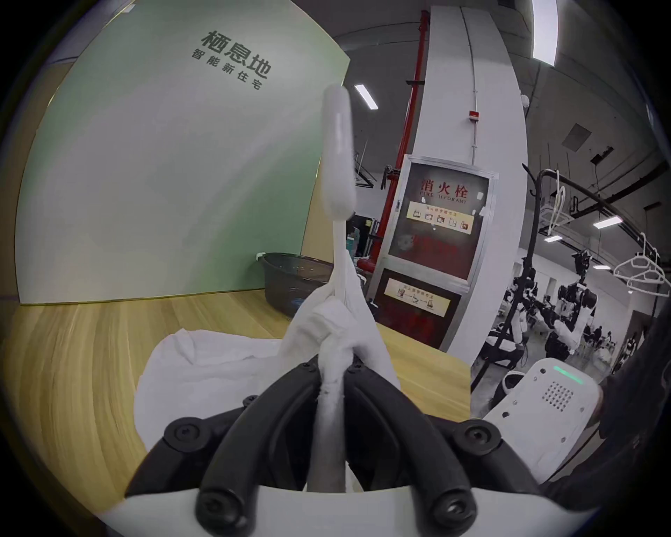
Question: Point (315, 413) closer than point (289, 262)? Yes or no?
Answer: Yes

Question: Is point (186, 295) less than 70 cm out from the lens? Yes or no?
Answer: Yes

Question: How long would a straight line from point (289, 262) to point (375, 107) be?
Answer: The real-world distance between point (289, 262) and point (375, 107) is approximately 597.2 cm.

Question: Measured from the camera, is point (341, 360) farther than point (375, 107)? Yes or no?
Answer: No

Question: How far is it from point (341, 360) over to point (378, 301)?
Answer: A string stretched from point (341, 360) to point (378, 301) would measure 134.9 cm.

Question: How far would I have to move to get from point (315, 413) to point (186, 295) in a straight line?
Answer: Point (186, 295) lies at a distance from point (315, 413) of about 62.6 cm.

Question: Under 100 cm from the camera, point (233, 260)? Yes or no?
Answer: Yes

